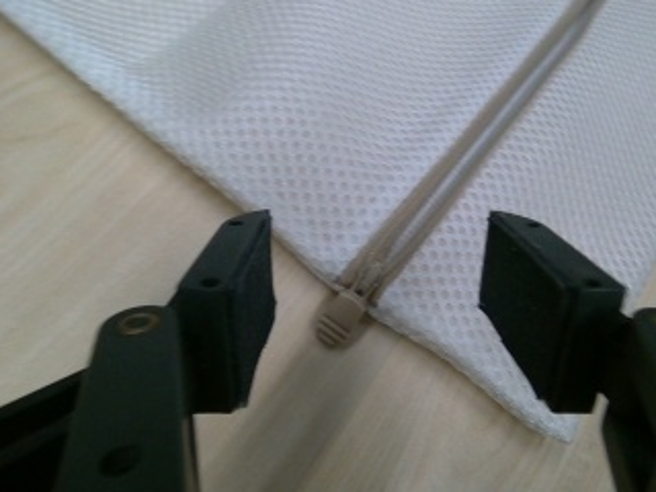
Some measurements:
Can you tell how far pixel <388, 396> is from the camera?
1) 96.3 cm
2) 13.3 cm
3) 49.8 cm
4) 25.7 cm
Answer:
2
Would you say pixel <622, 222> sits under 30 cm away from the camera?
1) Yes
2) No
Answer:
1
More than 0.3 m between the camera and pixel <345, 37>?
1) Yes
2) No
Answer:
2
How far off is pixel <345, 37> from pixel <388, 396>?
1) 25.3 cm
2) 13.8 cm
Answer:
2
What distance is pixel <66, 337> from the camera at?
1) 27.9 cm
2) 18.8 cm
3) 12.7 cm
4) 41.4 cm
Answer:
3
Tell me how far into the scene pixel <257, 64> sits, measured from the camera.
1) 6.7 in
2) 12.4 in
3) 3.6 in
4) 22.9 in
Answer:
1
